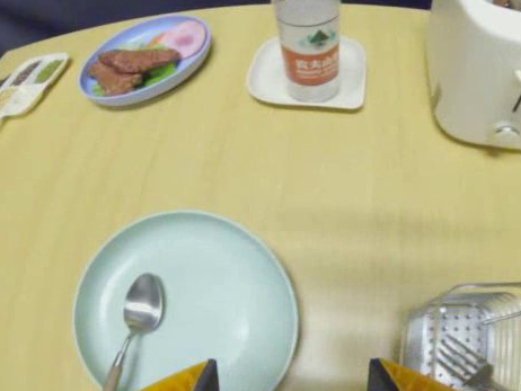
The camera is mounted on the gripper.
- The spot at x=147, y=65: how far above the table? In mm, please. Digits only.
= 38
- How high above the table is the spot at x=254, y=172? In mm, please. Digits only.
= 0
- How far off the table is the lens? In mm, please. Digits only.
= 294
